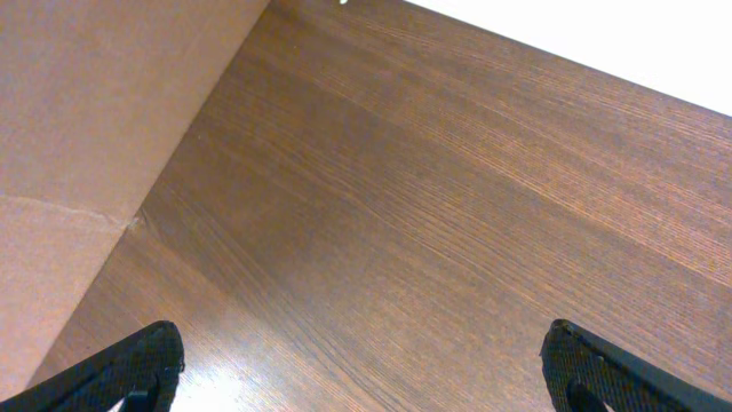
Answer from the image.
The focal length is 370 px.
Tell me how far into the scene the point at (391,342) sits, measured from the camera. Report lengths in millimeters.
Close to 388 mm.

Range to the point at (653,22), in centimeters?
Its depth is about 31.8 cm.

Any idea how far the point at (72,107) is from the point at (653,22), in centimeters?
Estimated: 56.4 cm.

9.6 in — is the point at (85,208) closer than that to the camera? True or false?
false

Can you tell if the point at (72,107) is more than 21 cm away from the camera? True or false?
true

